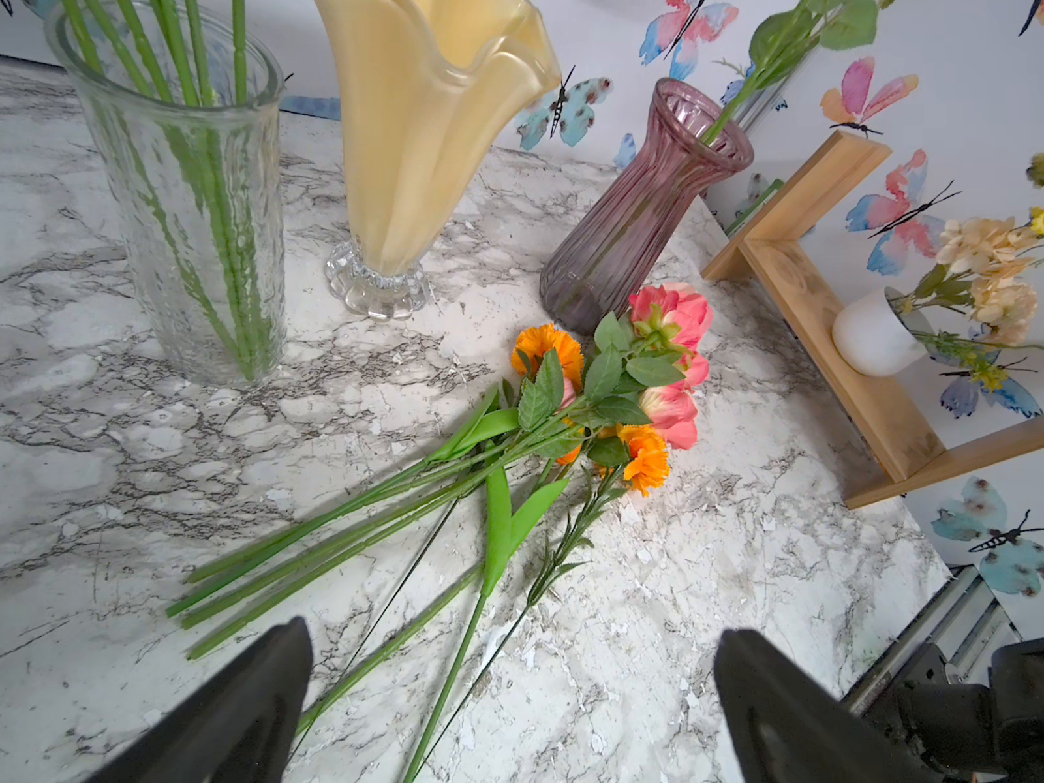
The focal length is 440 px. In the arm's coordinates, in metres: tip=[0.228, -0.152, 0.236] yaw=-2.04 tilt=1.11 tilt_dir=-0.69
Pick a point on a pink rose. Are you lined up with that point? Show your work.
Pink rose: pixel (669, 406)
Where the gripper would land if it went straight down: (362, 693)
Error right in the picture ≈ 0.214 m
Error up in the picture ≈ 0.201 m
Picture right, in the arm's axes = (cos(yaw), sin(yaw)) = (cos(-2.04), sin(-2.04)) = (-0.452, -0.892)
Picture up, in the arm's axes = (-sin(yaw), cos(yaw)) = (0.892, -0.452)
Move = error right × picture right + error up × picture up = 0.214 × (-0.452, -0.892) + 0.201 × (0.892, -0.452) = (0.083, -0.282) m
Goal = tip + move = (0.228, -0.152) + (0.083, -0.282) = (0.311, -0.434) m
Distance to move = √(0.083² + (-0.282)²) = 0.294 m
Lined up (within 0.02 m)? 0.294 ≥ 0.02, so no
